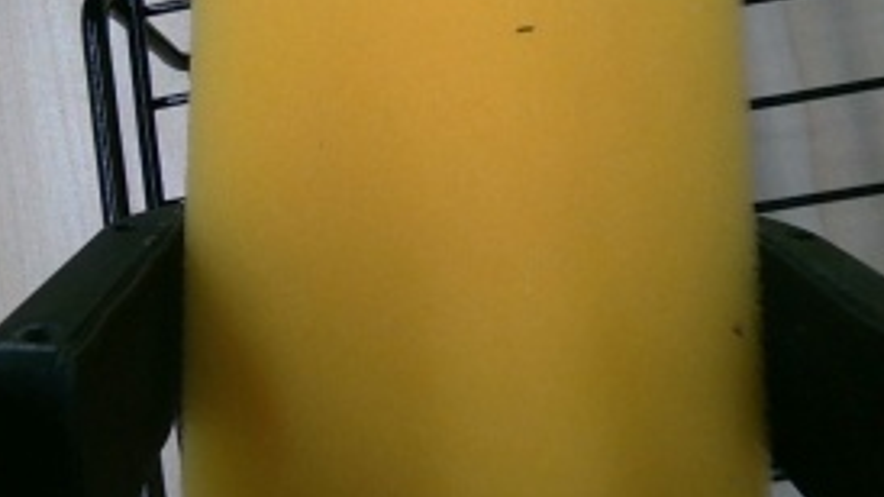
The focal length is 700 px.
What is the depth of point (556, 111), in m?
0.074
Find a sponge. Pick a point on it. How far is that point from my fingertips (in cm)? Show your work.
Where the fingertips would meet: pixel (435, 234), depth ≈ 11.2 cm
Sponge: pixel (472, 208), depth ≈ 7.4 cm
Ahead = object depth − fingertip depth = 7.4 − 11.2 = -3.8 cm
Right of the fingertips ≈ 0.1 cm
Down from the fingertips ≈ -0.5 cm
Straight-line distance = √(ahead² + right² + down²) = √((-3.8)² + 0.1² + (-0.5)²) = 3.8 cm
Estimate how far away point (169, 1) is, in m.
0.163
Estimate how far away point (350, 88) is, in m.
0.076
